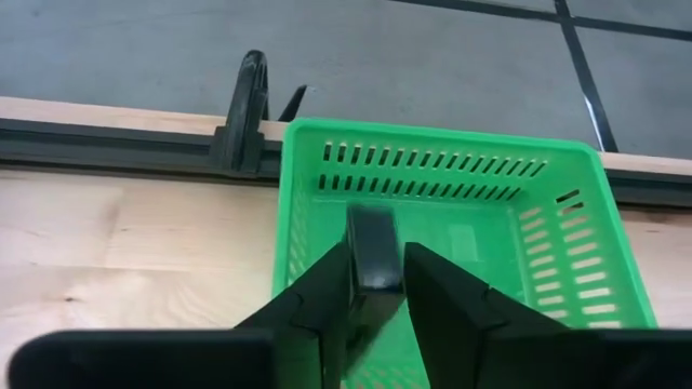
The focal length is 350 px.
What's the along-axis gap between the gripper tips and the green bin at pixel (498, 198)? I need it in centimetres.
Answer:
9.6 centimetres
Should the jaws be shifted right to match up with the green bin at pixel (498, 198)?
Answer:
yep
